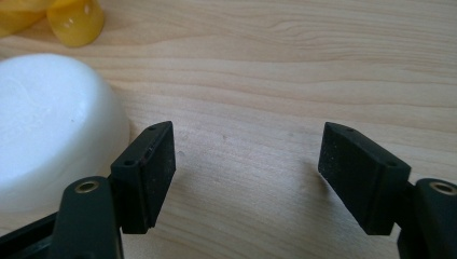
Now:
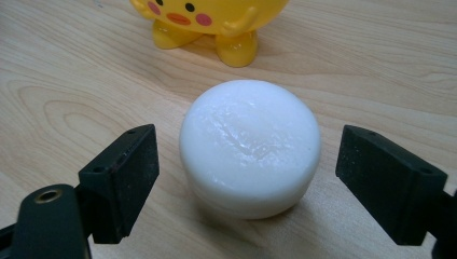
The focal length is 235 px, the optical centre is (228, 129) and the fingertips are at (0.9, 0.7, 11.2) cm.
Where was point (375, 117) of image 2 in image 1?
[218, 75]
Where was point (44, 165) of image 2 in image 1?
out of view
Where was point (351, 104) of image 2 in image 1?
[195, 66]
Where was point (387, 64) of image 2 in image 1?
[239, 19]
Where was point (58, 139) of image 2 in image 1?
out of view
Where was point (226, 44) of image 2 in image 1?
[57, 22]
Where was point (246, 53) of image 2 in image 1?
[82, 29]
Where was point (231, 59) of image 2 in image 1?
[67, 39]
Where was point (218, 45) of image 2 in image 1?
[51, 25]
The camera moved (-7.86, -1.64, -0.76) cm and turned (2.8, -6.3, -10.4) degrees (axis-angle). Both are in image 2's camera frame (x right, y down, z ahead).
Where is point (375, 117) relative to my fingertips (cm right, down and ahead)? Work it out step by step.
In image 1: (218, 75)
Lens distortion: small
Without the rotation = (218, 75) rotated by (-2.8, 6.3, 10.4) degrees = (253, 88)
Shift in x = 253 − 375 = -122 px
Pixels from centre = 253 − 228 = 25 px
Depth = (focal length × move right − pixels from centre × move ahead) / shift = (235 × (-7.86) − 25 × (-0.76)) / (-122) = (-1847.1 − (-19)) / (-122) = -1828.1 / (-122) = 15.0 cm
Right of the camera = (x − centre x) × depth / focal length = (375 − 228) × 15.0 / 235 = 9.4 cm
Down from the camera = (y − centre y) × depth / focal length = (117 − 129) × 15.0 / 235 = -0.8 cm
From the fingertips = (right, down, depth) − fingertips = (9.4, -0.8, 15.0) − (0.9, 0.7, 11.2) = (8.5, -1.5, 3.8) cm
Would closing now pinch that exact spot? no
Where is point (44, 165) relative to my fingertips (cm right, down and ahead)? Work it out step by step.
In image 1: out of view, so can't triangulate
Estimated depth ≈ 13.9 cm
Right of the camera = (x − centre x) × depth / focal length = (44 − 228) × 13.9 / 235 = -10.9 cm
Down from the camera = (y − centre y) × depth / focal length = (165 − 129) × 13.9 / 235 = 2.1 cm
From the fingertips = (right, down, depth) − fingertips = (-10.9, 2.1, 13.9) − (0.9, 0.7, 11.2) = (-11.8, 1.4, 2.7) cm
Would closing now pinch that exact spot? no
